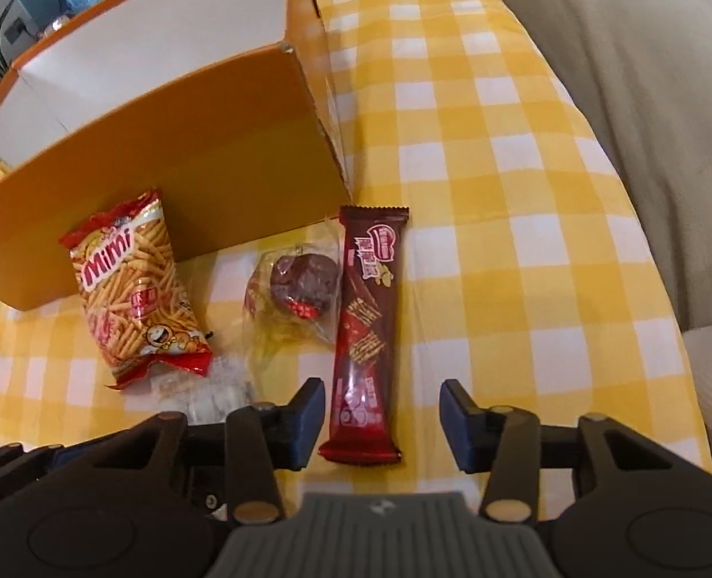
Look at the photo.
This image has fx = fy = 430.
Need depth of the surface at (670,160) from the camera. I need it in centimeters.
29.7 centimeters

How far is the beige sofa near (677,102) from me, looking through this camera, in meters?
0.286 meters

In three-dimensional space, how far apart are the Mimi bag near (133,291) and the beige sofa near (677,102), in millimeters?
447 millimeters

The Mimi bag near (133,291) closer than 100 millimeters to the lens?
No

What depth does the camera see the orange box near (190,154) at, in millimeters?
178 millimeters

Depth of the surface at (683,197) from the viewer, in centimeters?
28.4 centimeters

